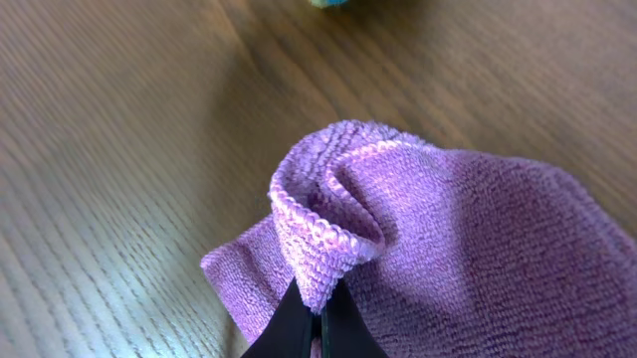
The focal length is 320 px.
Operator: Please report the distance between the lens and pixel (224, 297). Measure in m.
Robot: Roughly 0.14 meters from the viewpoint.
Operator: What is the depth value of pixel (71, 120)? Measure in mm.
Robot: Approximately 181 millimeters.
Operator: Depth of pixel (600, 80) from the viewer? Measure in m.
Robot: Estimated at 0.19 meters.
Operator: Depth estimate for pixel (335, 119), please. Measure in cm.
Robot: Looks like 18 centimeters.
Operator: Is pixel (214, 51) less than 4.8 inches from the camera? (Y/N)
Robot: N
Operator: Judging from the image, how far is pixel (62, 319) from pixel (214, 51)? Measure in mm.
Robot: Close to 162 millimeters.
